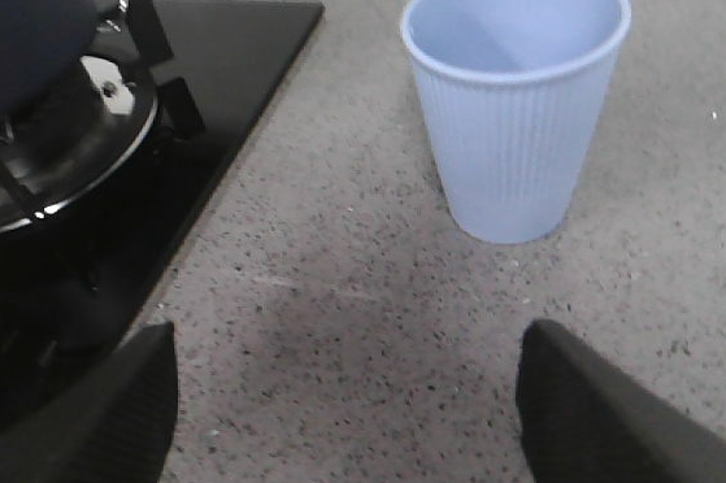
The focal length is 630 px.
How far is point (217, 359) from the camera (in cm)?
28.1
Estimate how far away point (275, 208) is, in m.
0.341
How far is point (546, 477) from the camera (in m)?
0.104
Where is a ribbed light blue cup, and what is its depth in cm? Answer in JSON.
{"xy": [516, 92], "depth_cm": 21.8}
